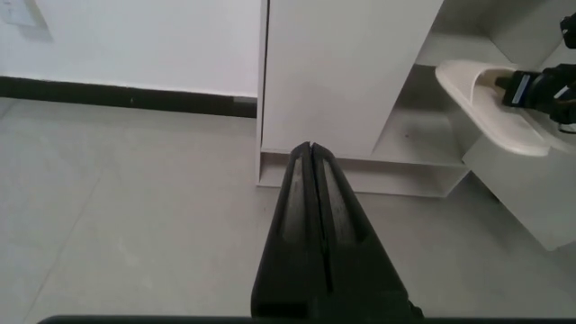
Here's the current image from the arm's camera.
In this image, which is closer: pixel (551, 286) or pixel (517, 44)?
Pixel (517, 44).

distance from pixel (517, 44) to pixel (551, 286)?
~0.476 metres.

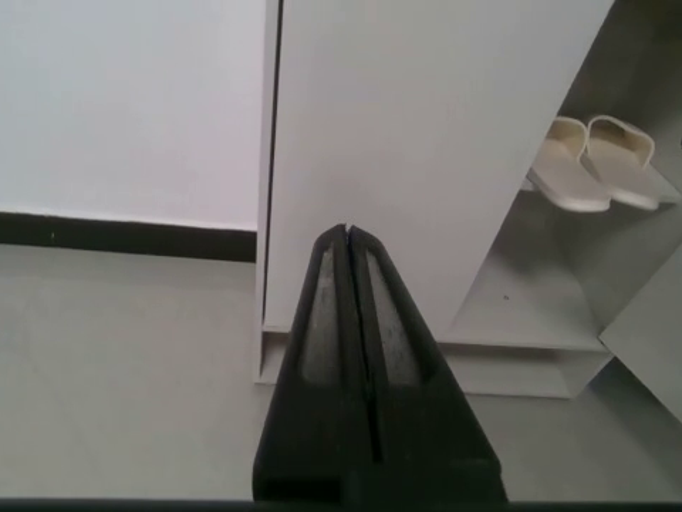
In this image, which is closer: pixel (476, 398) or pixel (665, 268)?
Pixel (665, 268).

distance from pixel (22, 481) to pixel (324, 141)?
~0.475 metres.

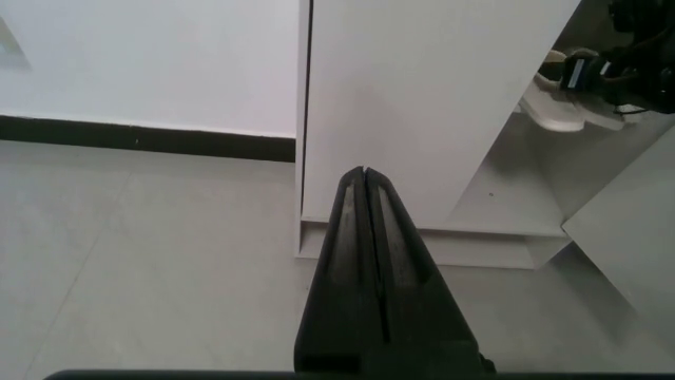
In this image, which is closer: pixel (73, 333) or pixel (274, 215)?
Pixel (73, 333).

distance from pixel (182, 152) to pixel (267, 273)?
~0.309 metres.

